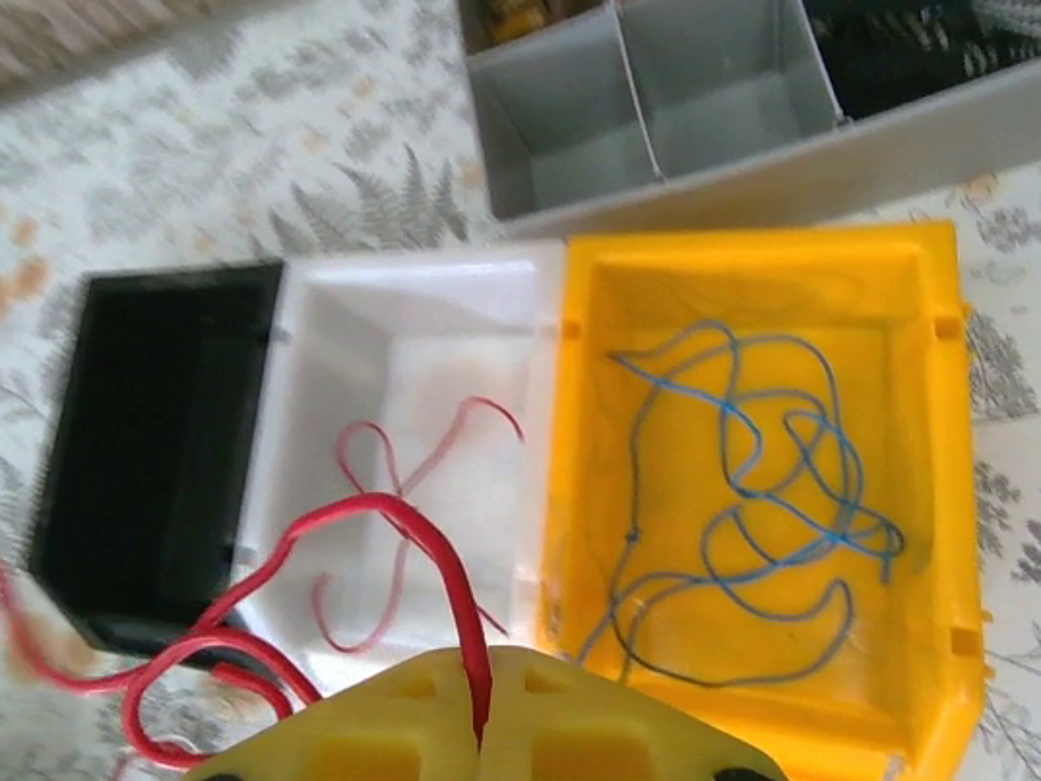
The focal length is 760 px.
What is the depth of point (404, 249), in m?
0.39
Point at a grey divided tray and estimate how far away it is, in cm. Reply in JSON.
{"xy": [679, 105], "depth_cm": 34.1}
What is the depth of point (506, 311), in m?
0.32
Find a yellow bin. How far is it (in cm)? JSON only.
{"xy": [859, 692], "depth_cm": 26.6}
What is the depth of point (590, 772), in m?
0.07
